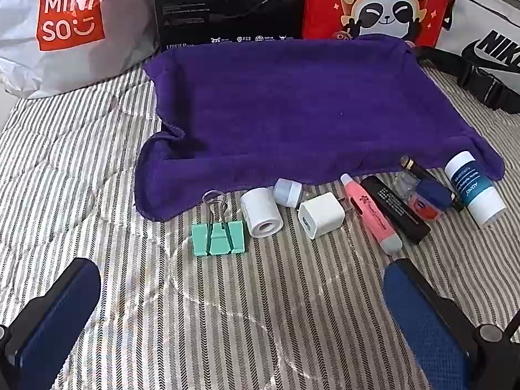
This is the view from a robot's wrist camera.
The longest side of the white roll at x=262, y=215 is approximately 40 mm.
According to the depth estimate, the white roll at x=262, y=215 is 264 mm from the camera.
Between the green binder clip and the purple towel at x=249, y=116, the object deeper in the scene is the purple towel.
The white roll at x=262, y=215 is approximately 28 mm in width.
